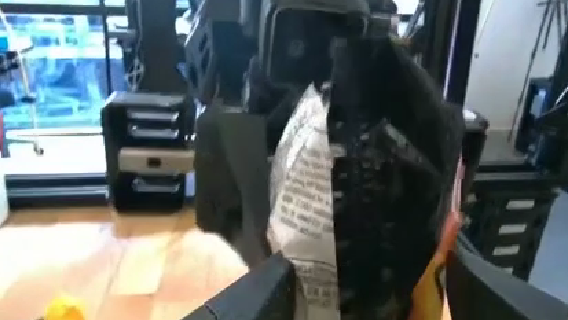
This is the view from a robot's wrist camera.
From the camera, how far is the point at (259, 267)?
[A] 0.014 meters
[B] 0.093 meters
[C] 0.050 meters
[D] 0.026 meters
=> [B] 0.093 meters
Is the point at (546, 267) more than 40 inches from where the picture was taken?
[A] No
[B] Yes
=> [B] Yes
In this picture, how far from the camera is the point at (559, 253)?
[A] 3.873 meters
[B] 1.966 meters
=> [B] 1.966 meters
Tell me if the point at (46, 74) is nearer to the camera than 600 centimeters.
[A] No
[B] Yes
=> [B] Yes
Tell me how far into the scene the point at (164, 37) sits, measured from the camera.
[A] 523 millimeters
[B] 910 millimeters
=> [A] 523 millimeters
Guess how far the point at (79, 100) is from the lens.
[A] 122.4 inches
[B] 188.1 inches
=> [A] 122.4 inches
